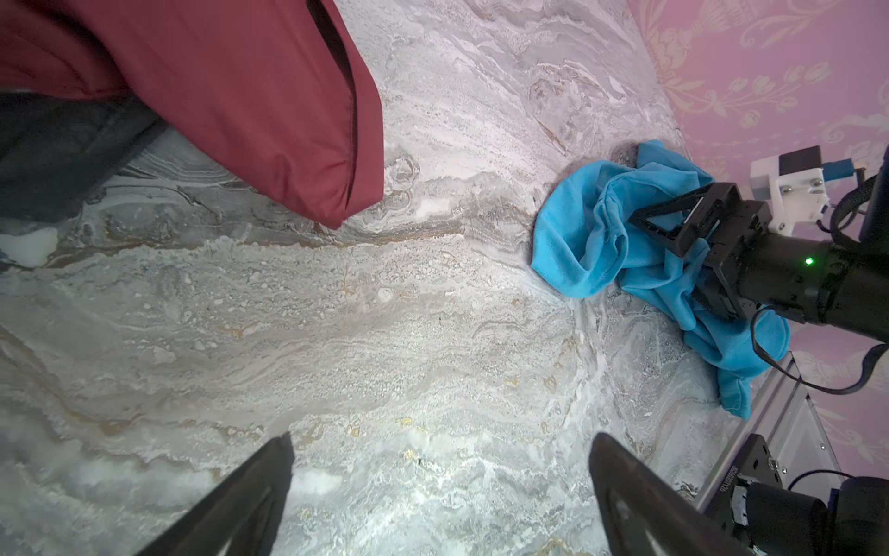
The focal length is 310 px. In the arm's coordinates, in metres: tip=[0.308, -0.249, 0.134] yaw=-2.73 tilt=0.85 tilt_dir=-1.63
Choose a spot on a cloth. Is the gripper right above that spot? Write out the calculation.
Cloth: pixel (591, 249)
Spot straight below the gripper: (350, 408)
Error right in the picture ≈ 0.220 m
Error up in the picture ≈ 0.126 m
Picture right, in the arm's axes = (cos(yaw), sin(yaw)) = (cos(-2.73), sin(-2.73)) = (-0.916, -0.400)
Picture up, in the arm's axes = (-sin(yaw), cos(yaw)) = (0.400, -0.916)
Move = error right · picture right + error up · picture up = 0.220 · (-0.916, -0.400) + 0.126 · (0.400, -0.916) = (-0.151, -0.203) m
Goal = tip + move = (0.308, -0.249) + (-0.151, -0.203) = (0.157, -0.452) m
Length of the move = √((-0.151)² + (-0.203)²) = 0.253 m
Lined up (within 0.02 m)? 0.253 ≥ 0.02, so no
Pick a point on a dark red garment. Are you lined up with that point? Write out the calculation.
Dark red garment: pixel (251, 72)
Spot straight below the gripper: (350, 408)
Error right in the picture ≈ -0.068 m
Error up in the picture ≈ 0.134 m
Picture right, in the arm's axes = (cos(yaw), sin(yaw)) = (cos(-2.73), sin(-2.73)) = (-0.916, -0.400)
Picture up, in the arm's axes = (-sin(yaw), cos(yaw)) = (0.400, -0.916)
Move = error right · picture right + error up · picture up = -0.068 · (-0.916, -0.400) + 0.134 · (0.400, -0.916) = (0.116, -0.096) m
Goal = tip + move = (0.308, -0.249) + (0.116, -0.096) = (0.424, -0.345) m
Length of the move = √(0.116² + (-0.096)²) = 0.151 m
Lined up (within 0.02 m)? 0.151 ≥ 0.02, so no
